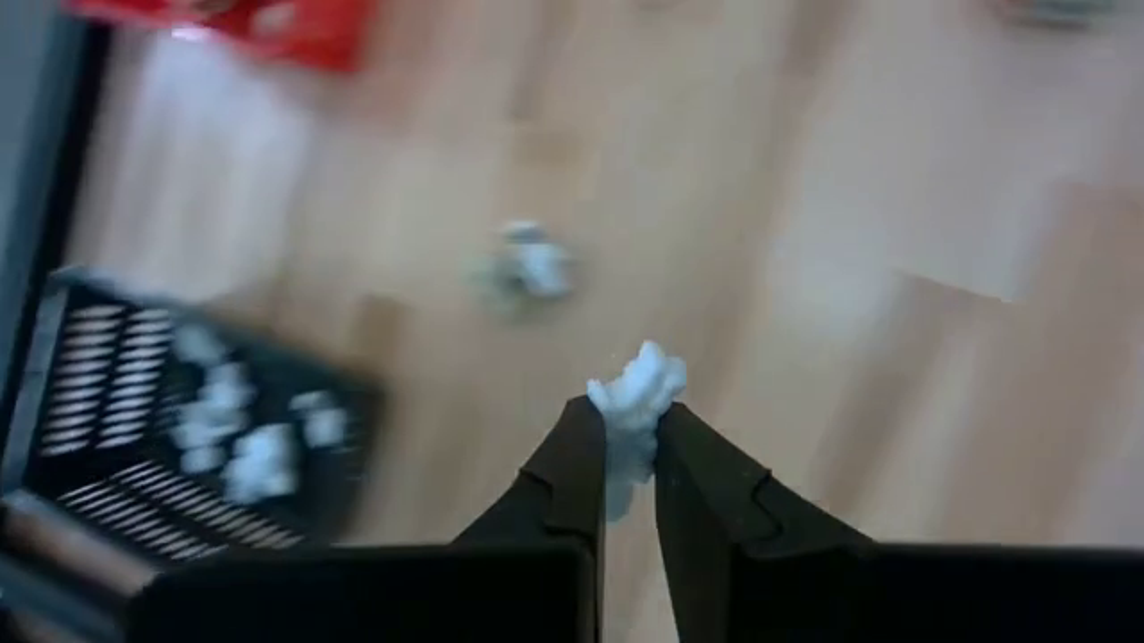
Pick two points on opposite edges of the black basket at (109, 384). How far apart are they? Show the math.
True size ≈ 15.6 cm
Edges: (24, 378), (351, 504)
Apparent size = √((351 − 24)² + (504 − 378)²) = 350 px
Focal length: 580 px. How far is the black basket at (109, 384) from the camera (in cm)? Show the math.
Distance from the camera = focal length × true size / apparent size = 580 × 15.6 / 350 = 25.9 cm
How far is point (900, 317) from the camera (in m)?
0.227
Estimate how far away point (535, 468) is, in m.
0.077
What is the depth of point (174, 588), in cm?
3.5
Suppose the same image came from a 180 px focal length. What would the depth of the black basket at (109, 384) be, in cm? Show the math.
Distance from the camera = focal length × true size / apparent size = 180 × 15.6 / 350 = 8.0 cm
